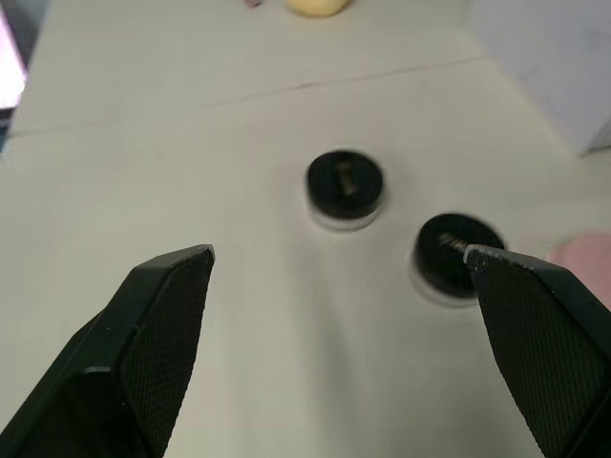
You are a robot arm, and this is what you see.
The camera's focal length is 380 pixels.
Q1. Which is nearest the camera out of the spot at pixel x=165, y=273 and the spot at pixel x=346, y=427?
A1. the spot at pixel x=165, y=273

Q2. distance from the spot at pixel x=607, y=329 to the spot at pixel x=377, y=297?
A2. 16.1cm

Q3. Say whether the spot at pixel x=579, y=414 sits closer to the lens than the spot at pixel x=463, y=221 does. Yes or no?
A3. yes

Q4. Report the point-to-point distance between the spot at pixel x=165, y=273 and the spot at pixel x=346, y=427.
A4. 14.6cm

